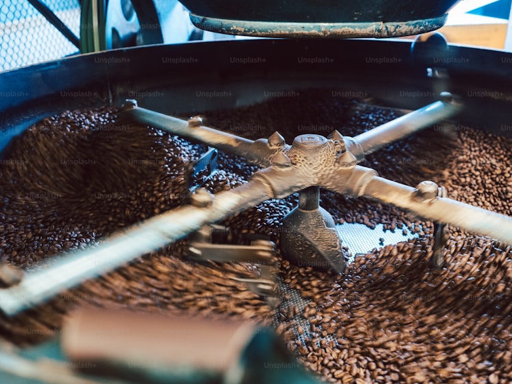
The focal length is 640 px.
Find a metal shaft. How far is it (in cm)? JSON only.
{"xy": [125, 247], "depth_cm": 63.6}
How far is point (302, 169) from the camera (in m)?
0.758
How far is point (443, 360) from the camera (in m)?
0.680
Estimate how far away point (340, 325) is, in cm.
74.6
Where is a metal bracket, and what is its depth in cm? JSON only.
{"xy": [237, 254], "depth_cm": 70.2}
